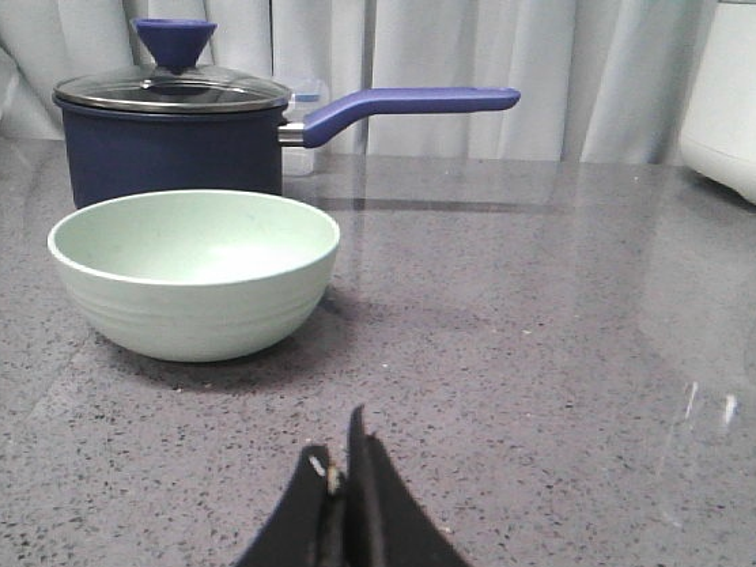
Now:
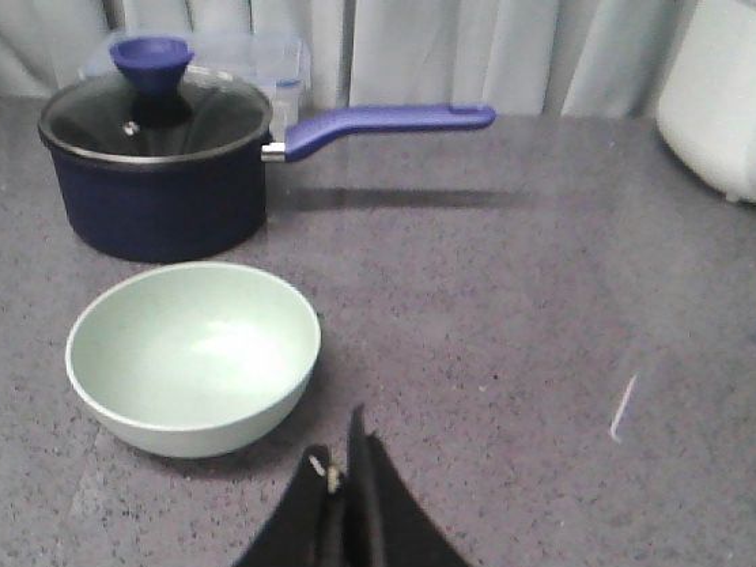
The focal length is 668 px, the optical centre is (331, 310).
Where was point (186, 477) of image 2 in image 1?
[178, 390]
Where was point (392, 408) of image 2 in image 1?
[422, 344]
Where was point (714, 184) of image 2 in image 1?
[752, 196]
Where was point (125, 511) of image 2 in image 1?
[99, 415]
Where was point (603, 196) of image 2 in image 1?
[635, 208]
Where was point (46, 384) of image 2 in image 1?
[25, 316]
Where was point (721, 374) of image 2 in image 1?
out of view
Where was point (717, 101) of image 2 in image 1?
[744, 106]
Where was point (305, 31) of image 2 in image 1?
[324, 77]
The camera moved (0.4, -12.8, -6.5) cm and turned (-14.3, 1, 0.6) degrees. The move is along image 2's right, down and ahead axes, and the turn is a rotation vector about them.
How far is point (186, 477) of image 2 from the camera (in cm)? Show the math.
In image 1: (178, 390)
Lens distortion: small
Without the rotation = (178, 390) rotated by (14.3, -1, -0.6) degrees = (165, 224)
Disparity in y = 224 − 477 = -253 px
Pixels from centre = 224 − 310 = -86 px
Depth = (focal length × move down − pixels from centre × move ahead) / disparity = (668 × (-12.8) − (-86) × (-6.5)) / (-253) = (-8550.4 − 559) / (-253) = -9109.4 / (-253) = 36.0 cm
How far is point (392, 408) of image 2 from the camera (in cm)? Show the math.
In image 1: (422, 344)
Lens distortion: small
Without the rotation = (422, 344) rotated by (14.3, -1, -0.6) degrees = (411, 175)
Disparity in y = 175 − 408 = -233 px
Pixels from centre = 175 − 310 = -135 px
Depth = (focal length × move down − pixels from centre × move ahead) / disparity = (668 × (-12.8) − (-135) × (-6.5)) / (-233) = (-8550.4 − 877.5) / (-233) = -9427.9 / (-233) = 40.5 cm
